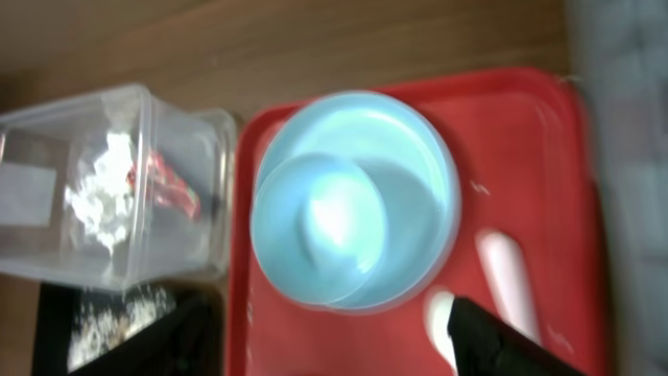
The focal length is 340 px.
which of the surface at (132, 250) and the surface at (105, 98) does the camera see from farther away the surface at (105, 98)
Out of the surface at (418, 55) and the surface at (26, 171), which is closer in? the surface at (418, 55)
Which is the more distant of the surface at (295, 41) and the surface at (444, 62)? the surface at (295, 41)
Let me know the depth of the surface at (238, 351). 33.7cm
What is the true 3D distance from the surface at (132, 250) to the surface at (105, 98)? 15.2cm
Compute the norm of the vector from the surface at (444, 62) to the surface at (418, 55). 2.4cm
